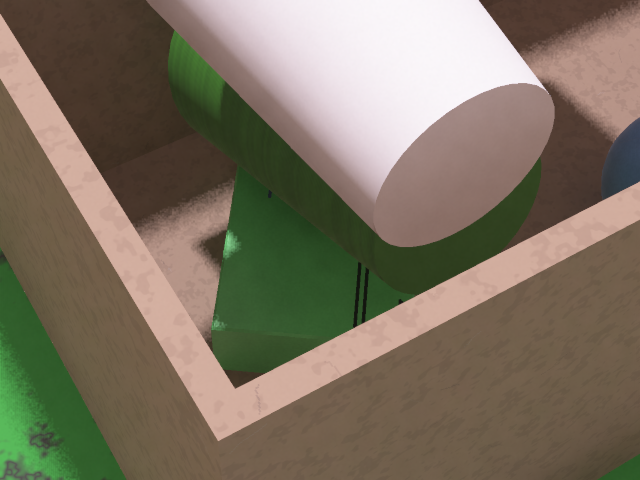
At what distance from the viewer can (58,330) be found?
1.221 ft

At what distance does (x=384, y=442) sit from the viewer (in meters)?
0.251

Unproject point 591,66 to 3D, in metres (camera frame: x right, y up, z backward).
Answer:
(0.112, 0.071, -0.487)

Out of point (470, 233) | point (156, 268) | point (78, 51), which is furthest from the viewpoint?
point (78, 51)

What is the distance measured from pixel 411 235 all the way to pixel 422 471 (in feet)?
0.183

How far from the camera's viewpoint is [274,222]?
1.326ft

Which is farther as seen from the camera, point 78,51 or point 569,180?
point 569,180

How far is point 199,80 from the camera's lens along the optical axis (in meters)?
0.366

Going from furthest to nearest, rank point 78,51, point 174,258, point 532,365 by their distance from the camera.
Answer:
point 174,258 > point 78,51 > point 532,365

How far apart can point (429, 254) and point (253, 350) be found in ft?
0.267

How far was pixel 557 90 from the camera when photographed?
0.479 metres

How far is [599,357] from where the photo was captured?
0.289 m

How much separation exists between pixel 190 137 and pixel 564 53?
159 mm

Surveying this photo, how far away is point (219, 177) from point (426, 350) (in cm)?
23.5

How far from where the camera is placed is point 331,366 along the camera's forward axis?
0.215m

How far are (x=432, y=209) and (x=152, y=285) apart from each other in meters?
0.079

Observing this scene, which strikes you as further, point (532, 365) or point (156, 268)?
point (532, 365)

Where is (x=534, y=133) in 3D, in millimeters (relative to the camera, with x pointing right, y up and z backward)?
(50, 25, -275)

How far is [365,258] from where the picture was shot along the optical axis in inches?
12.99

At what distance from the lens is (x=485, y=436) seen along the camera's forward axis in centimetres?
28.7

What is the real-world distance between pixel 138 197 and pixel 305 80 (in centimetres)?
18.9

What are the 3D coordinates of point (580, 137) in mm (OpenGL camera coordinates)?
(102, 40, -466)

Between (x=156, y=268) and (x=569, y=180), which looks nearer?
(x=156, y=268)
